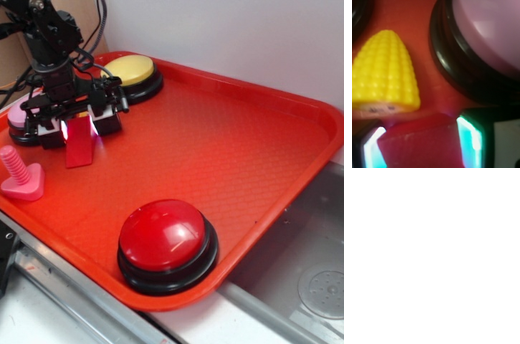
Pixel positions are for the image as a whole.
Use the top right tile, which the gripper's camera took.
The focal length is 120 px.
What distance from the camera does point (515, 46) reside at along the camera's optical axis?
52 millimetres

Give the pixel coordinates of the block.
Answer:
(420, 154)

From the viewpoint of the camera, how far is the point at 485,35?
2.09 inches

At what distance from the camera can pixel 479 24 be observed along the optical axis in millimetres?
53

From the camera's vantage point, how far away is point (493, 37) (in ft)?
0.173

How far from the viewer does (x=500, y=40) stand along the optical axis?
53mm

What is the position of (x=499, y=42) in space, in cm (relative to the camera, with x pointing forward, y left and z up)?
(5.3, -2.8, 1.8)

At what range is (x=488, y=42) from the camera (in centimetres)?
5.3

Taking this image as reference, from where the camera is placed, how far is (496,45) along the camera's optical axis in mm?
53

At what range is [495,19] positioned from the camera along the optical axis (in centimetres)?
5.3
